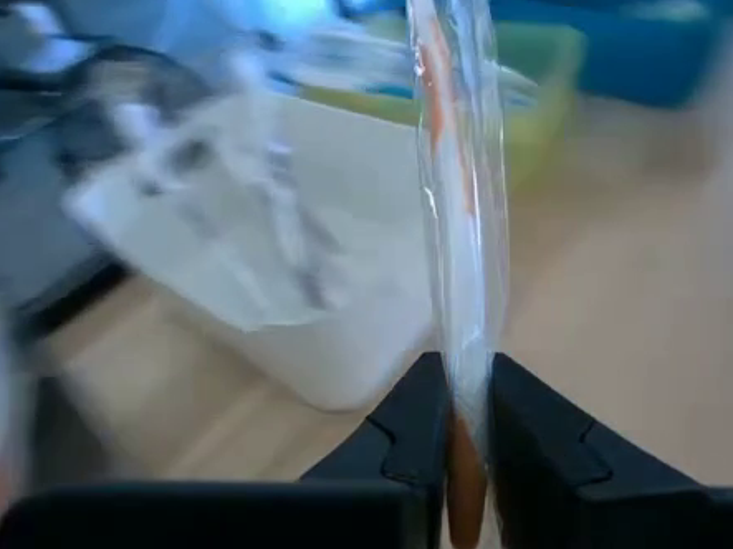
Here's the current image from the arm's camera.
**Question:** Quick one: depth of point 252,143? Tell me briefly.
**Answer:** Point 252,143 sits about 33.3 cm away.

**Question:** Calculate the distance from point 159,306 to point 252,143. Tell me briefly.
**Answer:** Somewhere around 12.2 cm.

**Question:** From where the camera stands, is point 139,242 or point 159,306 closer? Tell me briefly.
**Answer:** Point 139,242 is nearer the lens.

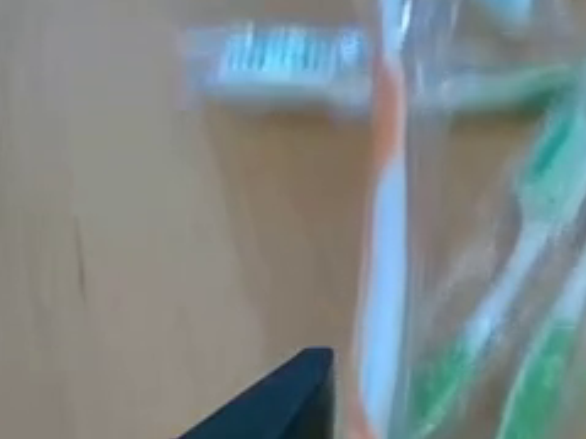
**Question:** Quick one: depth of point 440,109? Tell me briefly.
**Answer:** Point 440,109 sits about 20.3 cm away.

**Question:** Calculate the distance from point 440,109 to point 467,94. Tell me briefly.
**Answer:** Somewhere around 0.8 cm.

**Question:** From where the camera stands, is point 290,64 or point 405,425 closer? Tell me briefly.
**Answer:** Point 405,425 is nearer the lens.

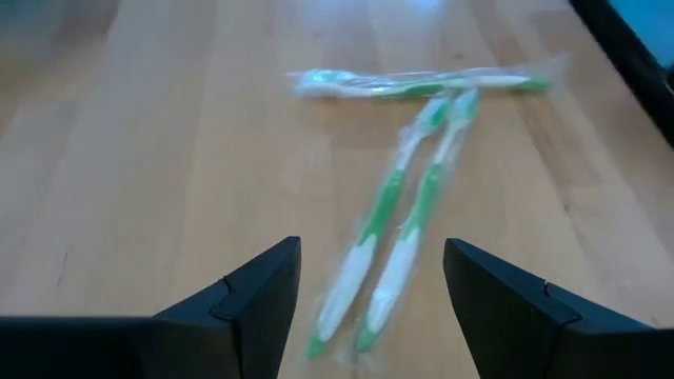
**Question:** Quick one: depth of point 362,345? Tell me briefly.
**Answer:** Point 362,345 sits about 17.2 cm away.

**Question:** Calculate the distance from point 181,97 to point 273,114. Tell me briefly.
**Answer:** Somewhere around 7.5 cm.

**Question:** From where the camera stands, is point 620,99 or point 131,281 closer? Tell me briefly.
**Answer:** Point 131,281 is nearer the lens.

